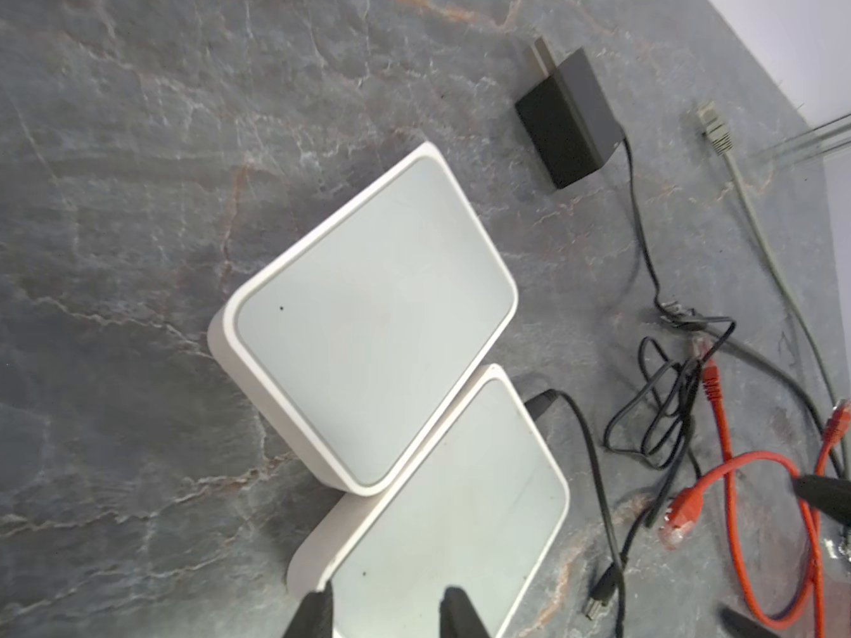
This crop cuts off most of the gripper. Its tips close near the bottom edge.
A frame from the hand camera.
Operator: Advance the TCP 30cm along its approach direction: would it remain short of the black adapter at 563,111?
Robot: no
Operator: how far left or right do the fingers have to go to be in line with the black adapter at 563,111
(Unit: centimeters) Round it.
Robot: 9cm right
